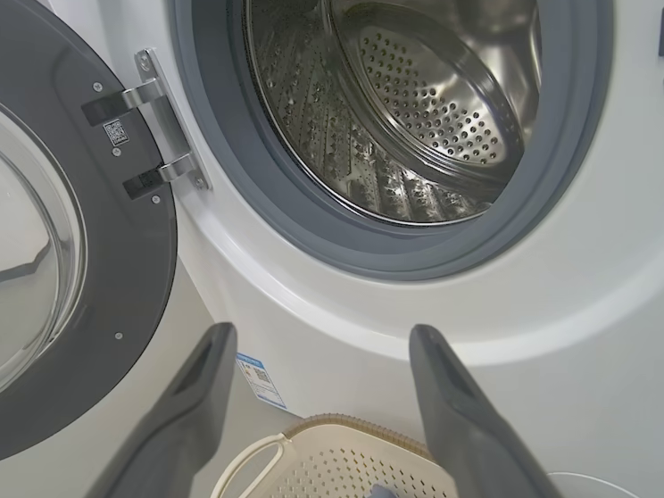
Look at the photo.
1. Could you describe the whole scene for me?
A white front-loading washer stands with its round door swung open to the left, revealing a shiny metal drum ringed by a grey rubber seal. Below it sits a cream perforated basket with a handle, and something greyish is just visible inside. Two grey gripper fingers reach in from the bottom of the view.
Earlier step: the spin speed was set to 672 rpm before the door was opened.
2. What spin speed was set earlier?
672 rpm
3. Distance of the spot at 384,225 from the lens? Use a full sentence.
The range from the camera to the spot at 384,225 is 42.8 cm.
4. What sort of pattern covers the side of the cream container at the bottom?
Rows of small round holes
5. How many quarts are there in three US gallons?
12 quarts
6. the depth at the spot at 293,300? Use a full sentence.
Seen from the camera, the spot at 293,300 lies at a depth of 48.5 cm.
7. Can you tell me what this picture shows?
It shows an open front-loading washing machine with a cream laundry basket below it and two gripper fingers in the foreground.
8. Kindly provide the distance between the spot at 186,35 and the drum at 418,96. Use a full sentence.
The 3D distance between the spot at 186,35 and the drum at 418,96 comes to 38.9 cm.
